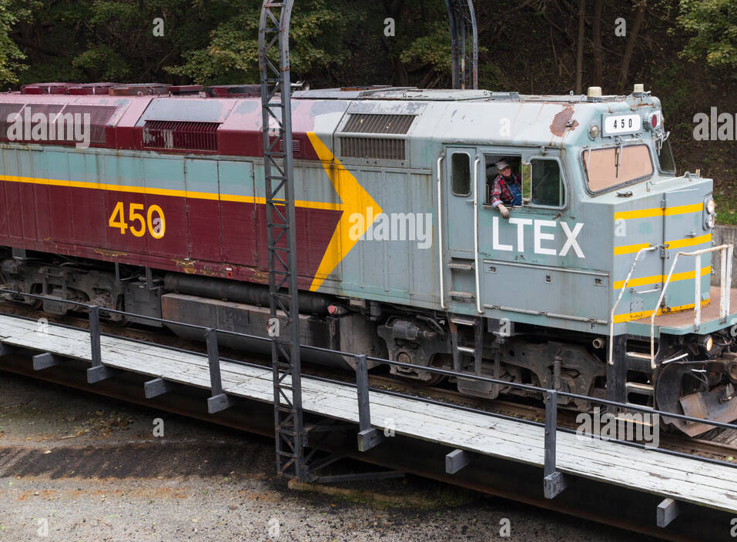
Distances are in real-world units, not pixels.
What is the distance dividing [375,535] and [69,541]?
12.2 ft

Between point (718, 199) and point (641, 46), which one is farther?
point (641, 46)

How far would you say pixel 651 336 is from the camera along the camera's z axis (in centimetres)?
1026

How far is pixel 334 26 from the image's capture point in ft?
88.7

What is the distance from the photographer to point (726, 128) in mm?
29367

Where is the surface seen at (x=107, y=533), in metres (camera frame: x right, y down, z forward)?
(-3.20, 3.23, 11.64)

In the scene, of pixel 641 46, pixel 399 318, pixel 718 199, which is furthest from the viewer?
pixel 641 46

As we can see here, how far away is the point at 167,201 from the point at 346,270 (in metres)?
3.84

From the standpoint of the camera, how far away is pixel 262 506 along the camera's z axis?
12159mm

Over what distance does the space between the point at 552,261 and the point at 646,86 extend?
22.0 meters

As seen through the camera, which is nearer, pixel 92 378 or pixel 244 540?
pixel 244 540

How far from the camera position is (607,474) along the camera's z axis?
946 centimetres

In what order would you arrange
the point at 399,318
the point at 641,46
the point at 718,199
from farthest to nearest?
the point at 641,46 → the point at 718,199 → the point at 399,318

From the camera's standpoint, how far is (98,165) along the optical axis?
16.2 meters

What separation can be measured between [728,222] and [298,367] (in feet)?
54.7

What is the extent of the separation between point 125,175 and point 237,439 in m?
4.87

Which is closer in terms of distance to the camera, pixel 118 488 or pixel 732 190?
pixel 118 488

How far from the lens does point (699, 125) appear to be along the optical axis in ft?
96.1

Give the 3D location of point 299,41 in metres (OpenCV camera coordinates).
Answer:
(-1.86, -6.25, 25.55)

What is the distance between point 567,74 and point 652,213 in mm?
22108

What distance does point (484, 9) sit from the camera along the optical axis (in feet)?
105

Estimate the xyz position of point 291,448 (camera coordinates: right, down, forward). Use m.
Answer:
(-1.04, 2.41, 12.81)

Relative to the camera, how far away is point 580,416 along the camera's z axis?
1128cm
